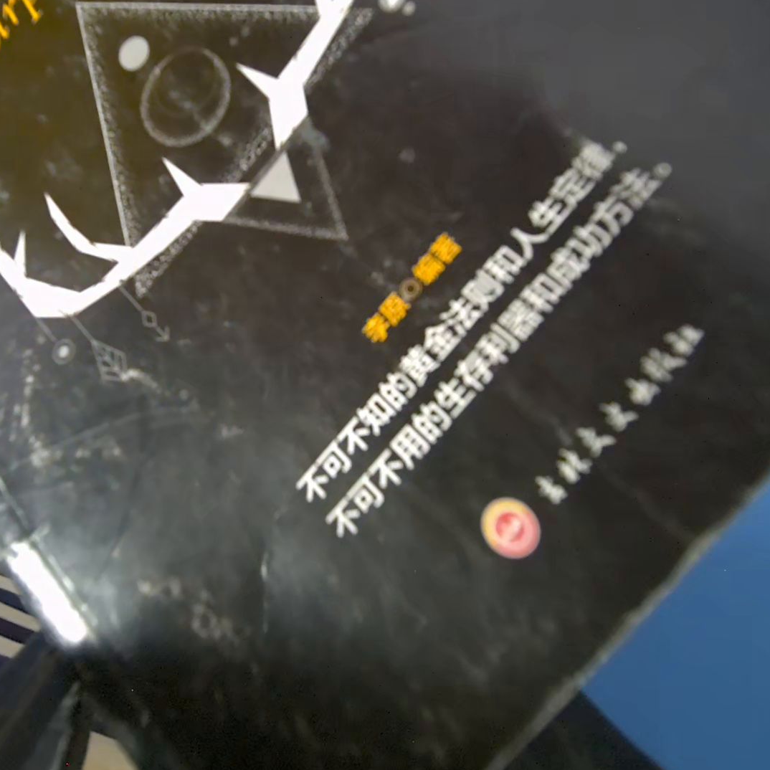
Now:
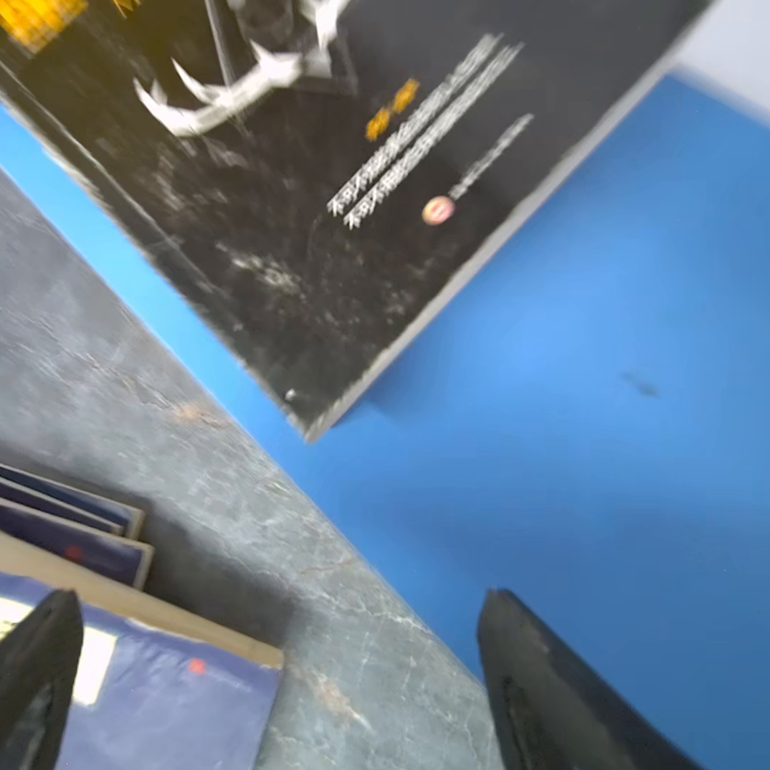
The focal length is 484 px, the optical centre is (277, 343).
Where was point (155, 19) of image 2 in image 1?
[19, 121]
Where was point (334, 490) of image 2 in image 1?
out of view
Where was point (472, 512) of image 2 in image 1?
out of view
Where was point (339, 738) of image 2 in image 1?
out of view
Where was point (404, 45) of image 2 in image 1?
[430, 164]
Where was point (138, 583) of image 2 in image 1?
hidden
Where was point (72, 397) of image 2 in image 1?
hidden
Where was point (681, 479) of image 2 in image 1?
out of view
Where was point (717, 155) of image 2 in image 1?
out of view
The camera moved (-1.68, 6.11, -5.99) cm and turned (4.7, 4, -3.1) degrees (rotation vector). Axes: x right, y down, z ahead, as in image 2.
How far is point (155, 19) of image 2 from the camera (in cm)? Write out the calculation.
Same point in image 1: (19, 121)
Lens distortion: small, but non-square pixels can throw off triangulation
Depth ≈ 15.6 cm
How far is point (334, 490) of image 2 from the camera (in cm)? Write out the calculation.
Same point in image 1: out of view, so can't triangulate
Depth ≈ 14.9 cm
